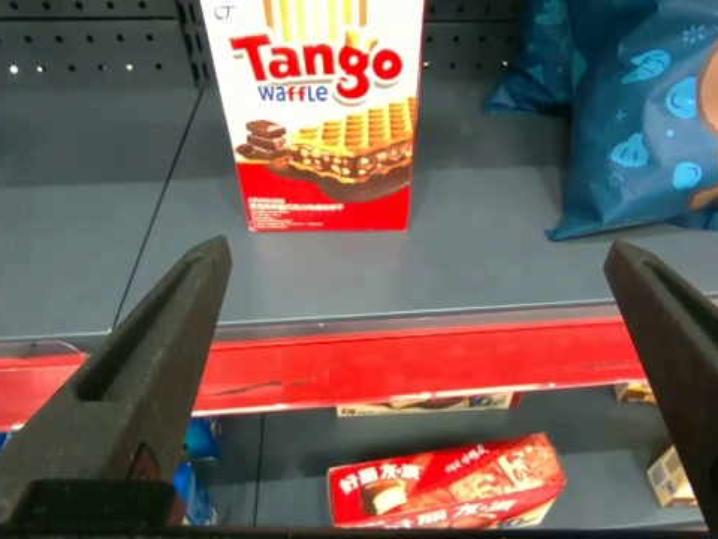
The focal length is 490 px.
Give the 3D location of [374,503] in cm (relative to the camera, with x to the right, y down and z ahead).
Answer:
(1.7, 23.4, 48.7)

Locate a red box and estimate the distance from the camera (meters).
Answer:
(443, 479), 0.501 meters

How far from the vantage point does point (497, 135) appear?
15.31 inches

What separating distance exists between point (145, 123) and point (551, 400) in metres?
0.615

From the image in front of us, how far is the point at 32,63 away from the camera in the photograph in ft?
1.433

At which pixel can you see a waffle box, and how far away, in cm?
(322,111), 24.9 cm

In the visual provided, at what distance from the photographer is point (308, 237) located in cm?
30.2

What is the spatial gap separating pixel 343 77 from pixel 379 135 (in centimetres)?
3.6

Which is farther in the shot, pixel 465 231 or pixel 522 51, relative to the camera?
pixel 522 51

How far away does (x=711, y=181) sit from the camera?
0.258 meters

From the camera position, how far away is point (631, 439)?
2.165 feet

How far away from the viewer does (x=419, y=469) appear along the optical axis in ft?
1.678

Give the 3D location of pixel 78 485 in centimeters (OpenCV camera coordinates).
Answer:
(-3.3, 2.6, 6.0)

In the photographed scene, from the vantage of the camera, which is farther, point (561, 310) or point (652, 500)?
point (652, 500)

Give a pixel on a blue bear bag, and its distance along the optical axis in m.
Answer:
(702, 111), 0.251 m

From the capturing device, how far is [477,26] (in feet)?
1.425

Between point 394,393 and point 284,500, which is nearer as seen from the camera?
point 394,393

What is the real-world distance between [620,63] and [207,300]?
0.279m

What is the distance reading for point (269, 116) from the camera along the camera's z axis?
25.1 cm

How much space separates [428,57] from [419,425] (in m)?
0.472
